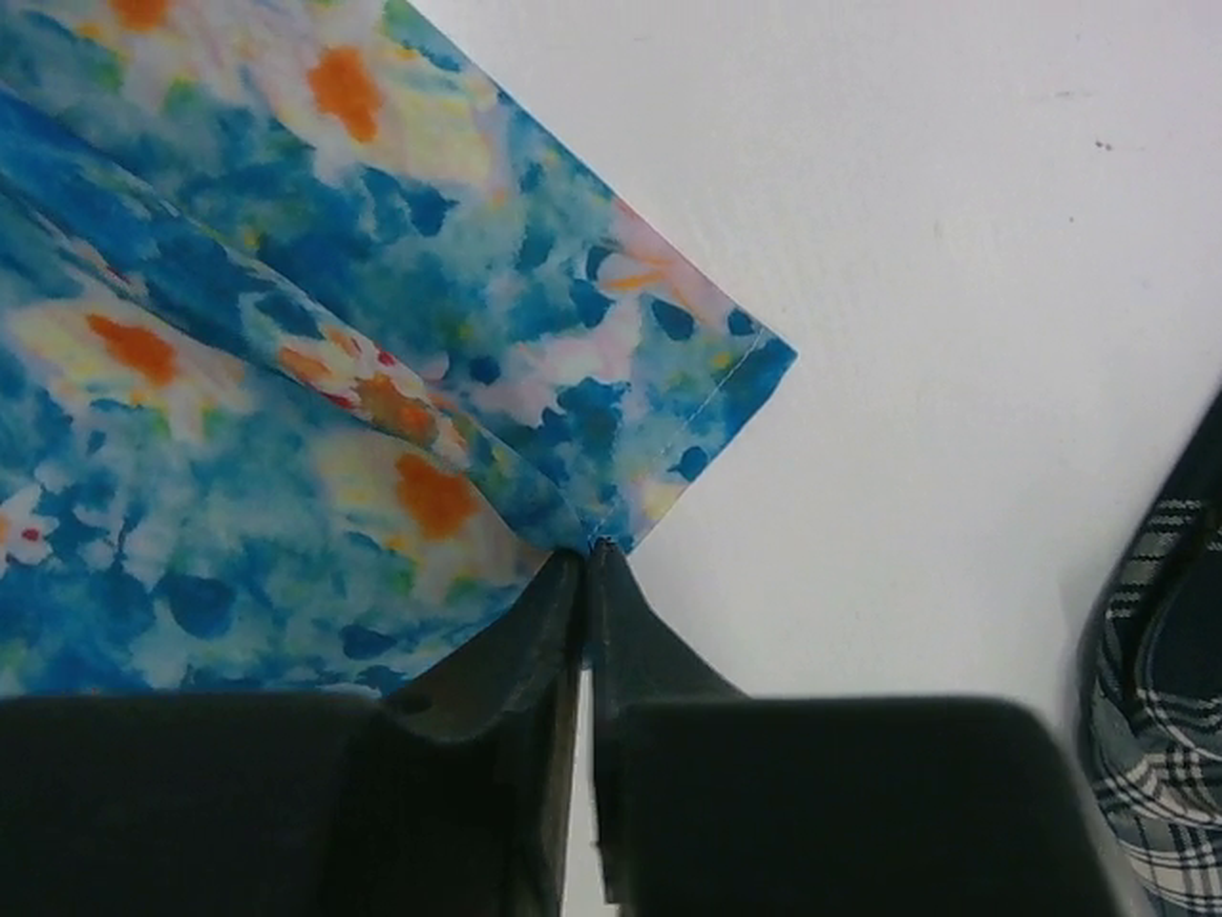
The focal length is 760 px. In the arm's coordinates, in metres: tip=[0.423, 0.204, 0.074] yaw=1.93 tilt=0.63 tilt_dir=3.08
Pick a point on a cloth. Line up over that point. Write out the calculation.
Cloth: pixel (346, 352)
Going straight down, the gripper lands at: (561, 519)
Offset right in the picture: about -0.042 m
Offset up in the picture: about 0.039 m
Picture right, in the arm's axes = (cos(yaw), sin(yaw)) = (cos(1.93), sin(1.93)) = (-0.352, 0.936)
Picture up, in the arm's axes = (-sin(yaw), cos(yaw)) = (-0.936, -0.352)
Move = offset right * picture right + offset up * picture up = -0.042 * (-0.352, 0.936) + 0.039 * (-0.936, -0.352) = (-0.022, -0.053) m
New position = tip + move = (0.423, 0.204) + (-0.022, -0.053) = (0.401, 0.151) m
Distance to move = sqrt((-0.022)^2 + (-0.053)^2) = 0.057 m
Lined up to begin with (within 0.02 m)? 0.057 >= 0.02, so no
